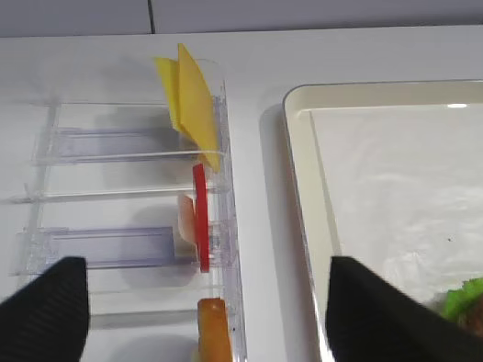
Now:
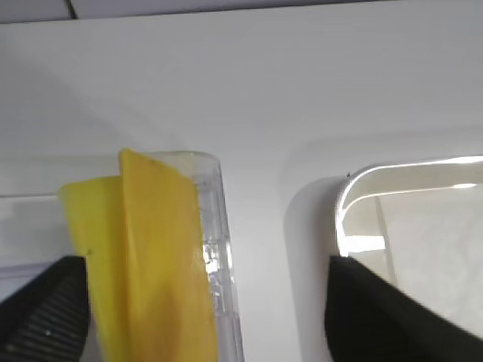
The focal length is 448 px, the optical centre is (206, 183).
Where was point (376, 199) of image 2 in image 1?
[310, 115]
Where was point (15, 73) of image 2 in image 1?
[122, 54]
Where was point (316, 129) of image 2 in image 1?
[278, 83]
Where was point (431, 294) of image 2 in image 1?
[337, 157]
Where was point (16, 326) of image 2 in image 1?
on the gripper
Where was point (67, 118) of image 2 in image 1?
[146, 73]
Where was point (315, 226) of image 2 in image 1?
[275, 125]
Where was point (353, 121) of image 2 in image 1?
[298, 81]
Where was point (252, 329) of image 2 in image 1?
[237, 167]
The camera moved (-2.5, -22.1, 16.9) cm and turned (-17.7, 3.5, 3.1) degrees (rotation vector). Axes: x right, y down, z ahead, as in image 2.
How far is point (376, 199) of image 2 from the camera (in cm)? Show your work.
Same point in image 1: (310, 115)
Lens distortion: small
With the camera's turn undone = (310, 115) rotated by (17.7, -3.5, -3.1) degrees = (282, -42)
Parallax in y = -42 - 199 = -241 px
Pixels from centre = -42 - 183 = -225 px
Depth = (focal length * move down - pixels from centre * move ahead) / parallax = (448 * (-22.1) - (-225) * 16.9) / (-241) = (-9900.8 - (-3802.5)) / (-241) = -6098.3 / (-241) = 25.3 cm
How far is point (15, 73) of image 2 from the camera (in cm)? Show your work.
Same point in image 1: (122, 54)
Lens distortion: small
With the camera's turn undone = (122, 54) rotated by (17.7, -3.5, -3.1) degrees = (65, -113)
Parallax in y = -113 - 73 = -186 px
Pixels from centre = -113 - 183 = -296 px
Depth = (focal length * move down - pixels from centre * move ahead) / parallax = (448 * (-22.1) - (-296) * 16.9) / (-186) = (-9900.8 - (-5002.4)) / (-186) = -4898.4 / (-186) = 26.3 cm
